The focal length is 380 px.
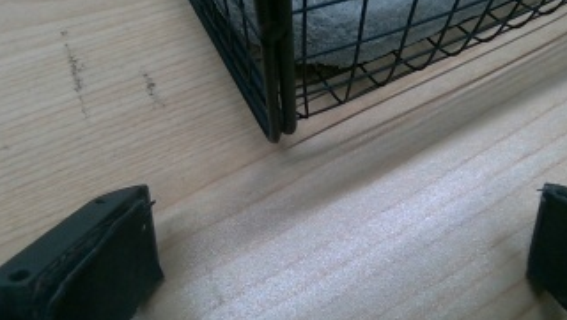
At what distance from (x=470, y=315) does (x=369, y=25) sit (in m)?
0.079

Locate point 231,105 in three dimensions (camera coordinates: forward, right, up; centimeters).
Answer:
(12.3, -1.6, 1.7)

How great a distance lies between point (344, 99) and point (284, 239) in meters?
0.047

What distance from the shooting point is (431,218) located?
3.99 inches

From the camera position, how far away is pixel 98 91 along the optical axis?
12.7 centimetres

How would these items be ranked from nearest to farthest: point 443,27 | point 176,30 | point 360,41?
point 360,41
point 443,27
point 176,30

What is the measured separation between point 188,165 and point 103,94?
0.040m

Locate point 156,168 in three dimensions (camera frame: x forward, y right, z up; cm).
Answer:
(11.3, -3.7, -0.3)

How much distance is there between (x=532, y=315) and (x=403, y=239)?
35 millimetres

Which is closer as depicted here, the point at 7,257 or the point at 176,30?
the point at 7,257

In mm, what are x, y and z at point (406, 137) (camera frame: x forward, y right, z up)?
(114, 37, 7)

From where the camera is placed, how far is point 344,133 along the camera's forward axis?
116mm

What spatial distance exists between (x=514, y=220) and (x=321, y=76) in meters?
0.070

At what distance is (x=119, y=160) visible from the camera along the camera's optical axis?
115mm

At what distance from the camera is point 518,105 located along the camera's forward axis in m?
0.117

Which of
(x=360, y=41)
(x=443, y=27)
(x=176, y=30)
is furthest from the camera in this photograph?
(x=176, y=30)

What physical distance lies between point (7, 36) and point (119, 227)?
112 millimetres

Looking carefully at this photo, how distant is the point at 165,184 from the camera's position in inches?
4.34

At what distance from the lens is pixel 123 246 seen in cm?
7.3

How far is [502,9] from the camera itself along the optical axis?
0.135 m

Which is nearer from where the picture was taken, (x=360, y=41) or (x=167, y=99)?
(x=360, y=41)

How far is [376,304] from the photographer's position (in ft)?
0.301

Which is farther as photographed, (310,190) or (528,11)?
(528,11)
